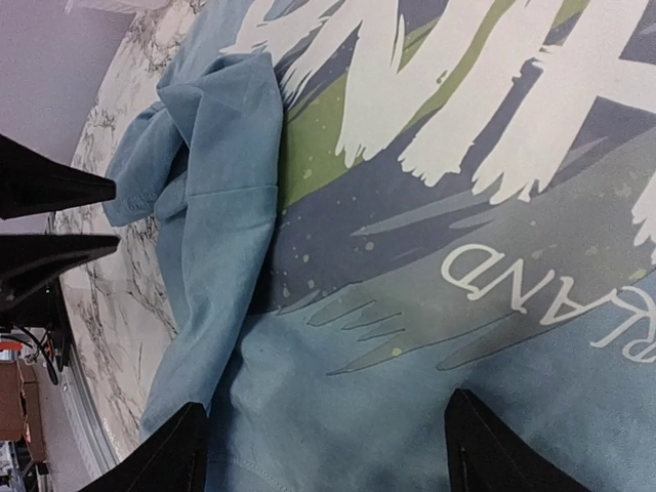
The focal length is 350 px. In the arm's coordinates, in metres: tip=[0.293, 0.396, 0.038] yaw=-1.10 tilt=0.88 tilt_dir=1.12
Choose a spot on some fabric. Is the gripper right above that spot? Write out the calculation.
Fabric: at (465, 231)
Going straight down, the gripper lands at: (361, 405)
Error right in the picture ≈ 0.038 m
Error up in the picture ≈ 0.055 m
Picture right, in the arm's axes = (cos(yaw), sin(yaw)) = (cos(-1.10), sin(-1.10)) = (0.454, -0.891)
Picture up, in the arm's axes = (-sin(yaw), cos(yaw)) = (0.891, 0.454)
Move = error right × picture right + error up × picture up = 0.038 × (0.454, -0.891) + 0.055 × (0.891, 0.454) = (0.066, -0.009) m
New position = tip + move = (0.293, 0.396) + (0.066, -0.009) = (0.359, 0.387) m
Distance to move = √(0.066² + (-0.009)²) = 0.067 m
Lined up (within 0.02 m)? 0.067 ≥ 0.02, so no
